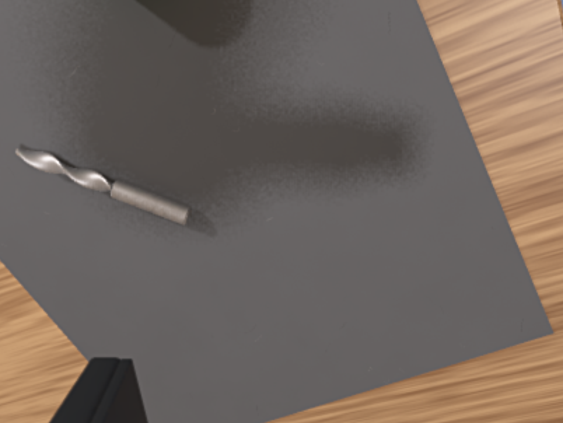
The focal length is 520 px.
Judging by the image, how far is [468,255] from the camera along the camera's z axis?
248 millimetres

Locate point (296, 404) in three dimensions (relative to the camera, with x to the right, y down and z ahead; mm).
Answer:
(9, 118, 308)

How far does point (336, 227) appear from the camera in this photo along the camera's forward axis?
0.254 meters

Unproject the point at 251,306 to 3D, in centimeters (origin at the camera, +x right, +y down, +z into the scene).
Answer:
(-1.6, 5.2, 28.3)

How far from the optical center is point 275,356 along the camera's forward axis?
0.969ft

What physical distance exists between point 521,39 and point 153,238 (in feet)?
0.646

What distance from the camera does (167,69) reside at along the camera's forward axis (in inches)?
9.34

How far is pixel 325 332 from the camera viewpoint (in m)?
0.282

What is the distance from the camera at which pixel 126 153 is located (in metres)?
0.258

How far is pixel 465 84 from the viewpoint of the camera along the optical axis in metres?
0.217

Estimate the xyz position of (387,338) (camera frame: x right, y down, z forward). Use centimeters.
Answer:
(5.8, 7.0, 27.6)

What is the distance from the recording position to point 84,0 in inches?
9.12

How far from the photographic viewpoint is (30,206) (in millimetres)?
282
